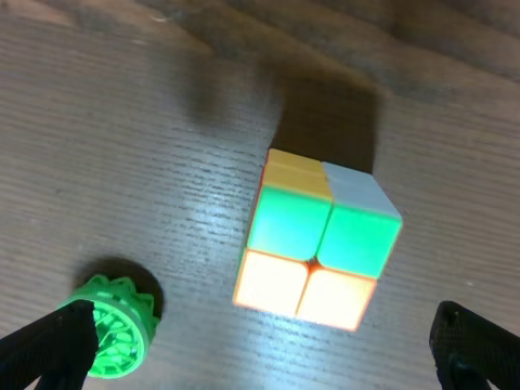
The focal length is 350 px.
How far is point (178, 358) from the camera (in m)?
0.210
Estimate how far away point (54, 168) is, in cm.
16.9
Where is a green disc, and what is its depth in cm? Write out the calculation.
Position in the image: (127, 323)
Endpoints: (98, 274), (132, 370)
Apparent span = √((132 - 98)² + (370 - 274)²) = 102 px
Real span ≈ 5.3 cm
Depth = focal length · real span / apparent span = 350 · 5.3 / 102 = 18.2 cm
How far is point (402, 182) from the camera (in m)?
0.163
